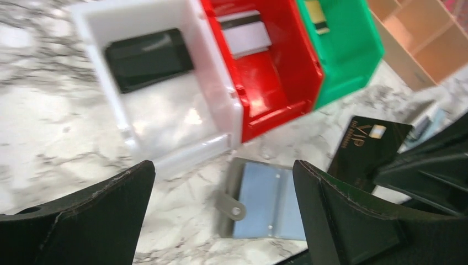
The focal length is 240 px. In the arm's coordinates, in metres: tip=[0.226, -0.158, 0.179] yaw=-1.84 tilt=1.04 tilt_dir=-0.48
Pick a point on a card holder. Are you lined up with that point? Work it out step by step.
Card holder: at (257, 206)
Going straight down, the gripper lands at: (188, 166)
Gap right in the image ≈ 0.095 m
Gap up in the image ≈ -0.053 m
Image right, in the arm's axes = (cos(yaw), sin(yaw)) = (cos(-1.84), sin(-1.84)) = (-0.266, -0.964)
Image up, in the arm's axes = (-sin(yaw), cos(yaw)) = (0.964, -0.266)
Move = gap right × image right + gap up × image up = 0.095 × (-0.266, -0.964) + (-0.053) × (0.964, -0.266) = (-0.076, -0.077) m
Target = tip + move = (0.226, -0.158) + (-0.076, -0.077) = (0.150, -0.235) m
Distance to move = √((-0.076)² + (-0.077)²) = 0.108 m
Lined up (within 0.02 m)? 0.108 ≥ 0.02, so no
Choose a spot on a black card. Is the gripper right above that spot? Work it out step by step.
Black card: at (374, 136)
Going straight down, the gripper lands at: (188, 166)
Gap right in the image ≈ 0.127 m
Gap up in the image ≈ 0.024 m
Image right, in the arm's axes = (cos(yaw), sin(yaw)) = (cos(-1.84), sin(-1.84)) = (-0.266, -0.964)
Image up, in the arm's axes = (-sin(yaw), cos(yaw)) = (0.964, -0.266)
Move = gap right × image right + gap up × image up = 0.127 × (-0.266, -0.964) + 0.024 × (0.964, -0.266) = (-0.011, -0.129) m
Target = tip + move = (0.226, -0.158) + (-0.011, -0.129) = (0.215, -0.287) m
Distance to move = √((-0.011)² + (-0.129)²) = 0.129 m
Lined up (within 0.02 m)? 0.129 ≥ 0.02, so no
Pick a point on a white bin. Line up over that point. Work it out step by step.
White bin: at (179, 116)
Going straight down, the gripper lands at: (188, 166)
Gap right in the image ≈ -0.009 m
Gap up in the image ≈ 0.065 m
Image right, in the arm's axes = (cos(yaw), sin(yaw)) = (cos(-1.84), sin(-1.84)) = (-0.266, -0.964)
Image up, in the arm's axes = (-sin(yaw), cos(yaw)) = (0.964, -0.266)
Move = gap right × image right + gap up × image up = -0.009 × (-0.266, -0.964) + 0.065 × (0.964, -0.266) = (0.065, -0.009) m
Target = tip + move = (0.226, -0.158) + (0.065, -0.009) = (0.291, -0.167) m
Distance to move = √(0.065² + (-0.009)²) = 0.066 m
Lined up before moving (within 0.02 m)? 0.066 ≥ 0.02, so no
